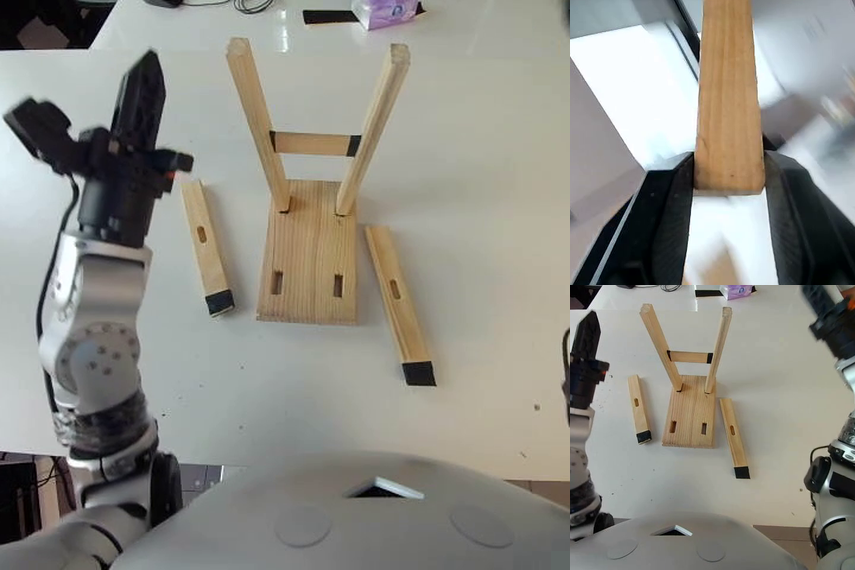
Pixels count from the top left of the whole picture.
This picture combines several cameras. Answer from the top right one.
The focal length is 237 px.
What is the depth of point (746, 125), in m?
0.106
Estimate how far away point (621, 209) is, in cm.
6.5
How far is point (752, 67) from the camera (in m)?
0.119
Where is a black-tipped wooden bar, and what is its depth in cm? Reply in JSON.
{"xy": [725, 76], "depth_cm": 11.6}
